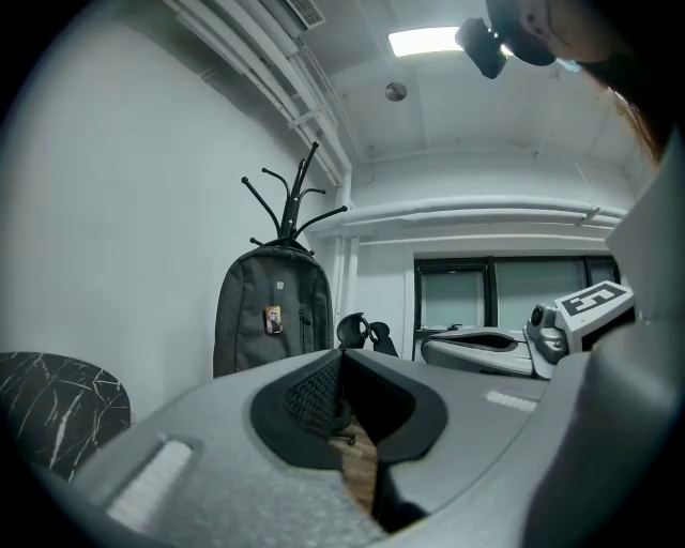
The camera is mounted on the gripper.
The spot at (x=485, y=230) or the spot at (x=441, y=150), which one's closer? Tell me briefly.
The spot at (x=485, y=230).
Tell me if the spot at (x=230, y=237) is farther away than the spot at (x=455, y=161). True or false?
False.
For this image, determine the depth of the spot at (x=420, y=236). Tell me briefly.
It's roughly 1.72 meters from the lens.
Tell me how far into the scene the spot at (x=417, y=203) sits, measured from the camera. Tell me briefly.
The camera is 1.23 meters from the spot at (x=417, y=203).
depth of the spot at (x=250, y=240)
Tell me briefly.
Maybe 0.53 meters.
